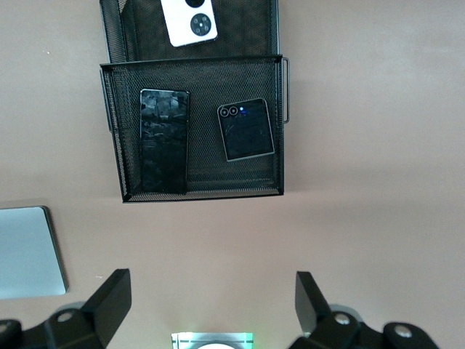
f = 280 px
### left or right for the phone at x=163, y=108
Should be left.

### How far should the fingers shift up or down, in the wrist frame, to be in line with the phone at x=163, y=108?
Jog 0.127 m up.

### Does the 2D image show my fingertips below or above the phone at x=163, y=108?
The fingertips appear below the phone at x=163, y=108 in the 2D image.

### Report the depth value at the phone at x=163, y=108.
Somewhere near 0.403 m.

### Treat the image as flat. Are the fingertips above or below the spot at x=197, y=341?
The fingertips appear above the spot at x=197, y=341 in the image.

